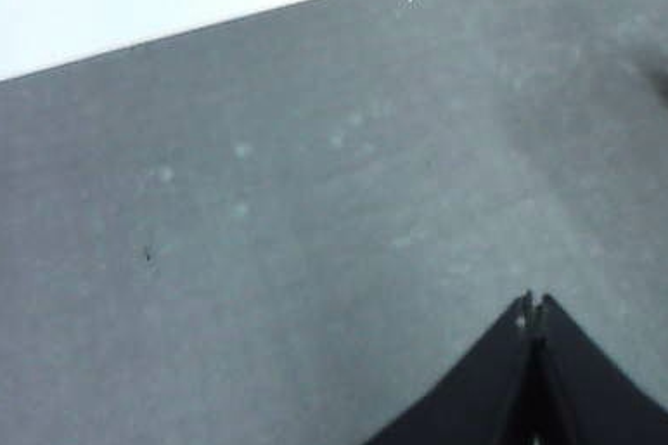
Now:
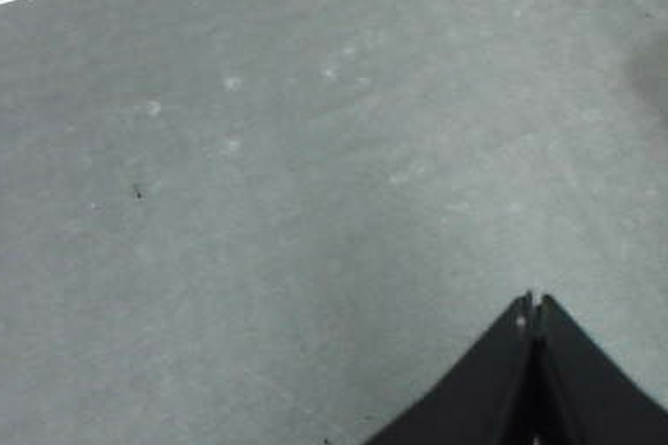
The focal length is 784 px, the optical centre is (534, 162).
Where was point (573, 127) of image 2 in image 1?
[572, 192]
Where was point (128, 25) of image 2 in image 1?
[144, 95]
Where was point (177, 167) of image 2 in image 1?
[186, 230]
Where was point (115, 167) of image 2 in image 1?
[126, 230]
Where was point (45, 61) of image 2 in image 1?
[63, 129]
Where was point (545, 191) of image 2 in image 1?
[545, 254]
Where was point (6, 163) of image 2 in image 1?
[20, 227]
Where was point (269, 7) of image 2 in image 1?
[280, 79]
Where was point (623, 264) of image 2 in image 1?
[622, 325]
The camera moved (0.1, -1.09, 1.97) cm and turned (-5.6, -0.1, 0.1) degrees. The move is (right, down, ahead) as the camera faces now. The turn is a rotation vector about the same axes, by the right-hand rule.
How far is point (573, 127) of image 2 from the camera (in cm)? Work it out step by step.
Match in image 1: (572, 192)
Lens distortion: small
Without the rotation = (572, 192) rotated by (5.6, 0.1, -0.1) degrees = (573, 115)
Shift in y = 115 - 127 = -12 px
Pixels from centre = 115 - 162 = -47 px
Depth = (focal length * move down - pixels from centre * move ahead) / shift = (784 * (-1.09) - (-47) * 1.97) / (-12) = (-854.56 - (-92.59)) / (-12) = -761.97 / (-12) = 63.5 cm
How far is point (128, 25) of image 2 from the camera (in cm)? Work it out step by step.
Match in image 1: (144, 95)
Lens distortion: small
Without the rotation = (144, 95) rotated by (5.6, 0.1, -0.1) degrees = (140, 18)
Shift in x = 140 - 128 = 12 px
Pixels from centre = 140 - 534 = -394 px
Depth = (focal length * move right - pixels from centre * move ahead) / shift = (784 * 0.1 - (-394) * 1.97) / 12 = (78.4 - (-776.18)) / 12 = 854.58 / 12 = 71.2 cm
